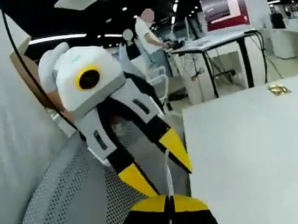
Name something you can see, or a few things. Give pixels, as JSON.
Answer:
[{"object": "thin white sachet", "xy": [167, 170]}]

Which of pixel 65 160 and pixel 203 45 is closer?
pixel 65 160

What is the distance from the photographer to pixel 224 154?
0.813ft

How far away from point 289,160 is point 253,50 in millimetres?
1916

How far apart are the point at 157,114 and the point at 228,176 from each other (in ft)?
0.535

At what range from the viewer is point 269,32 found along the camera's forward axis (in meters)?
2.410

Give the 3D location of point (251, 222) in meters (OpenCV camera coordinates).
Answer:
(0.130, 0.142, 0.119)

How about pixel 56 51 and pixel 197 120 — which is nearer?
pixel 56 51

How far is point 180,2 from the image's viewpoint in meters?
4.115

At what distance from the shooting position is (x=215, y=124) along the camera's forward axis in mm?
337

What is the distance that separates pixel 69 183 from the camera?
0.487 ft

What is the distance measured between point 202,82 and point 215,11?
4.017 feet

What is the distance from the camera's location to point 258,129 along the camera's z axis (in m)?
0.253

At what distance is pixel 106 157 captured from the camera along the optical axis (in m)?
0.147

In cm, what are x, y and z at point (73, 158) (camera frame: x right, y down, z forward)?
(-10.4, 5.8, 17.7)

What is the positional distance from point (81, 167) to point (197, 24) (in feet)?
19.435

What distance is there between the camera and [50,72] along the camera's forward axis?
0.127 meters

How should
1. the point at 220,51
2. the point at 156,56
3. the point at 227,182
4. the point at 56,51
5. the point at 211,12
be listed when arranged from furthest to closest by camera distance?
the point at 156,56 > the point at 220,51 > the point at 211,12 > the point at 227,182 > the point at 56,51
